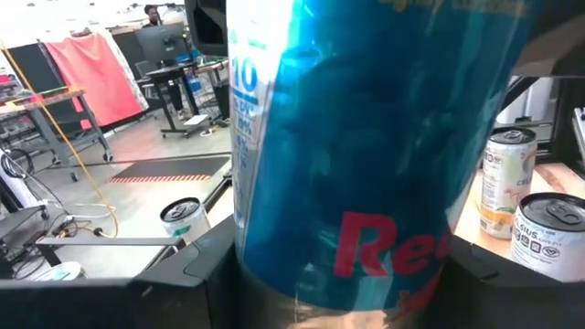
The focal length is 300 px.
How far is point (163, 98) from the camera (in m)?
4.26
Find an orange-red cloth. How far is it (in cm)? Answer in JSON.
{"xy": [84, 58], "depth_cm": 441.7}
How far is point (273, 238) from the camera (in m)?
0.06
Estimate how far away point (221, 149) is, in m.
3.53
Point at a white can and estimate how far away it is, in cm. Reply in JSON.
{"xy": [510, 147], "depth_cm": 37.2}
